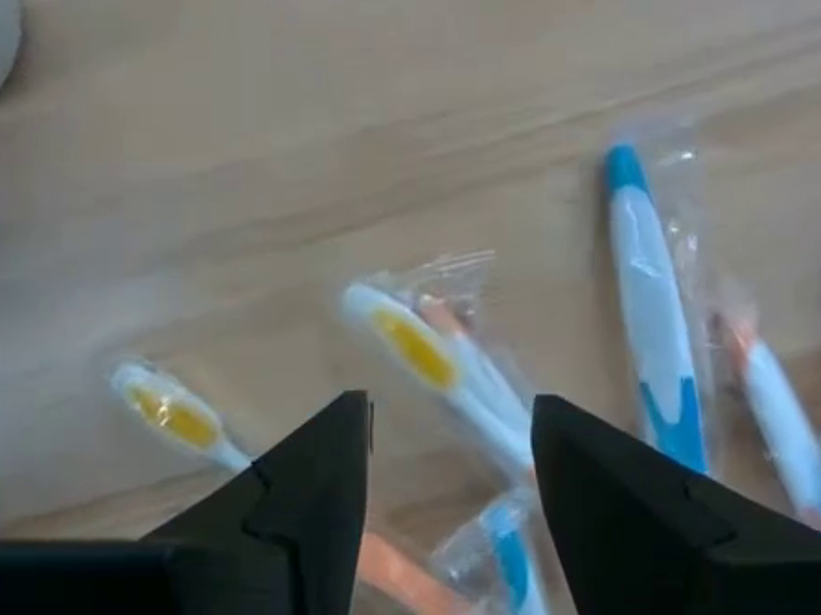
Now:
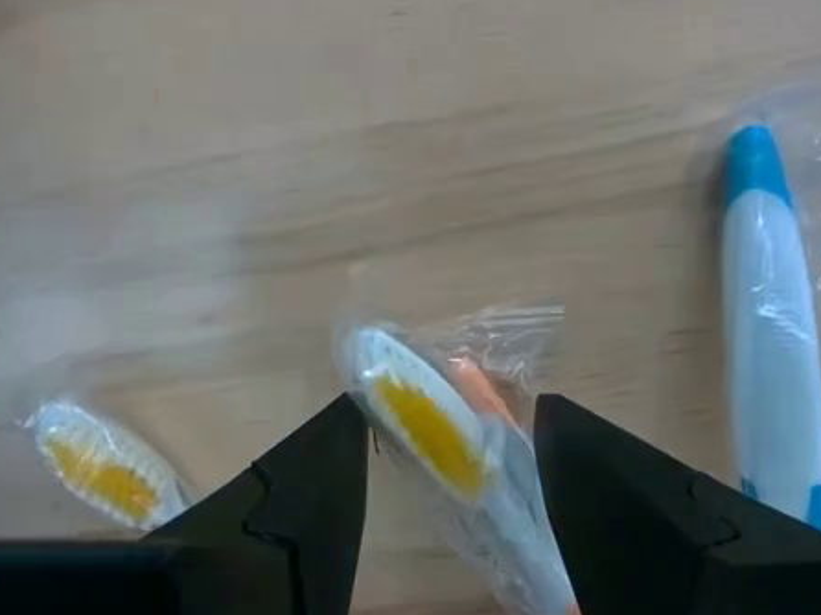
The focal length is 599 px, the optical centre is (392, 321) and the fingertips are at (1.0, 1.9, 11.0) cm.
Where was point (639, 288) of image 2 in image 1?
[551, 233]
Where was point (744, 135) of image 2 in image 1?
[617, 150]
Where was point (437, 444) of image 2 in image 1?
[422, 356]
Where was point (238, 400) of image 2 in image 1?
[263, 351]
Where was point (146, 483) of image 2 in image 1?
[203, 422]
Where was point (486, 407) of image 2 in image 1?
[449, 329]
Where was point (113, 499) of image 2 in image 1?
[183, 434]
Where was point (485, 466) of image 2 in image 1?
[454, 371]
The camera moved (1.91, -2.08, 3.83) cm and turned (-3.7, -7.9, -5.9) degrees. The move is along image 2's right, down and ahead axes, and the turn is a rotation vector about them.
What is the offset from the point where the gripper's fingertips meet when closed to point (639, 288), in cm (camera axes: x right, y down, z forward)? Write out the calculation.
Match in image 1: (551, 233)
Lens distortion: small
With the camera's turn undone = (551, 233) rotated by (3.7, 7.9, 5.9) degrees = (657, 210)
Disparity in y = 210 − 288 = -78 px
Pixels from centre = 210 − 321 = -111 px
Depth = (focal length × move down − pixels from centre × move ahead) / disparity = (599 × (-2.08) − (-111) × 3.83) / (-78) = (-1245.92 − (-425.13)) / (-78) = -820.79 / (-78) = 10.5 cm
Right of the camera = (x − centre x) × depth / focal length = (639 − 392) × 10.5 / 599 = 4.3 cm
Down from the camera = (y − centre y) × depth / focal length = (288 − 321) × 10.5 / 599 = -0.6 cm
Offset = (right, down, depth) − fingertips = (4.3, -0.6, 10.5) − (1.0, 1.9, 11.0) = (3.3, -2.5, -0.5) cm
Would closing now pinch that exact spot? no
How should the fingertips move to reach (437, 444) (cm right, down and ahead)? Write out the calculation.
Match in image 1: (422, 356)
Lens distortion: small
With the camera's turn undone = (422, 356) rotated by (3.7, 7.9, 5.9) degrees = (504, 325)
Disparity in y = 325 − 444 = -119 px
Pixels from centre = 325 − 321 = 4 px
Depth = (focal length × move down − pixels from centre × move ahead) / disparity = (599 × (-2.08) − 4 × 3.83) / (-119) = (-1245.92 − 15.32) / (-119) = -1261.24 / (-119) = 10.6 cm
Right of the camera = (x − centre x) × depth / focal length = (437 − 392) × 10.6 / 599 = 0.8 cm
Down from the camera = (y − centre y) × depth / focal length = (444 − 321) × 10.6 / 599 = 2.2 cm
Offset = (right, down, depth) − fingertips = (0.8, 2.2, 10.6) − (1.0, 1.9, 11.0) = (-0.2, 0.3, -0.4) cm
Would closing now pinch that exact spot? yes
